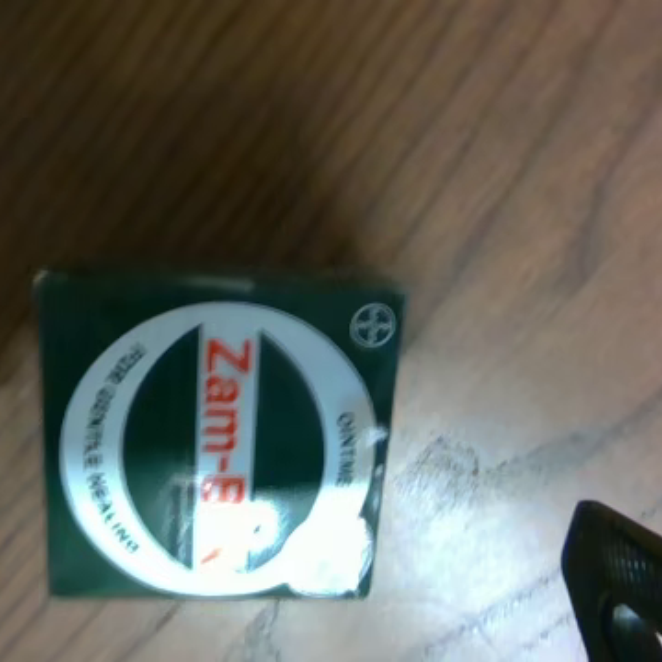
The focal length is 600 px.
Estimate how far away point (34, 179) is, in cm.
11.8
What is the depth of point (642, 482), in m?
0.145
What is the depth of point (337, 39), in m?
0.117
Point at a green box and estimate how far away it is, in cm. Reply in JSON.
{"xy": [219, 377], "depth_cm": 10.3}
